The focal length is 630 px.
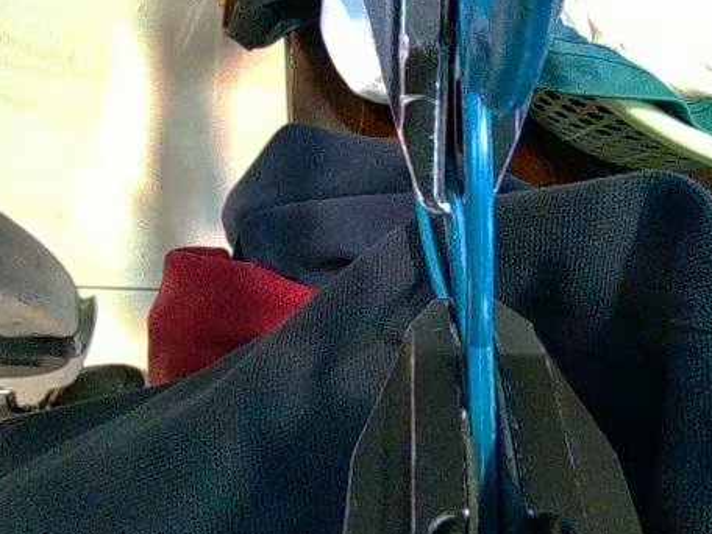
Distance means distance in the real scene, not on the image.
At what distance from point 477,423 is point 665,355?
2.04 inches

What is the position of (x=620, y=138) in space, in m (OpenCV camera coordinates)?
(0.138, -0.067, 0.315)

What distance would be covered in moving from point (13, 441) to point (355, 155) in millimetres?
172

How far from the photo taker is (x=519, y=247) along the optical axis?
132mm

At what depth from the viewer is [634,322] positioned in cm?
11.7

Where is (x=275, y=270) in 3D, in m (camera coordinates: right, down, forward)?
(-0.033, 0.001, 0.265)

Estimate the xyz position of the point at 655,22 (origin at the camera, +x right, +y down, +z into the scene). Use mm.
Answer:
(161, -132, 321)

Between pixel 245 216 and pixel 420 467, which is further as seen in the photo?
pixel 245 216

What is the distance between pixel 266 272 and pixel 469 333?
18.2 centimetres

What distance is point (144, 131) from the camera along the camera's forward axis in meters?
1.01

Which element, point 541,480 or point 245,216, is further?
point 245,216

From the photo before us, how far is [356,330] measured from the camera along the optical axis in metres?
0.14

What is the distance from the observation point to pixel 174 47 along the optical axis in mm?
1044

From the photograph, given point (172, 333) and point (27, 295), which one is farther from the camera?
point (27, 295)

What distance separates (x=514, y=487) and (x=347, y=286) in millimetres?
85

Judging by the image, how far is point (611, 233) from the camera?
0.12 meters

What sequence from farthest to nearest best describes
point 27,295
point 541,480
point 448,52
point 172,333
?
1. point 27,295
2. point 172,333
3. point 448,52
4. point 541,480

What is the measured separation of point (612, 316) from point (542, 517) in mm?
65

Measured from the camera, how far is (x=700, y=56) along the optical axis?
0.32 m

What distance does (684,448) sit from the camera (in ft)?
0.31

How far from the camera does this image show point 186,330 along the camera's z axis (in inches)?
10.06

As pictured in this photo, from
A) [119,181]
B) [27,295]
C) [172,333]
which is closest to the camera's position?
[172,333]
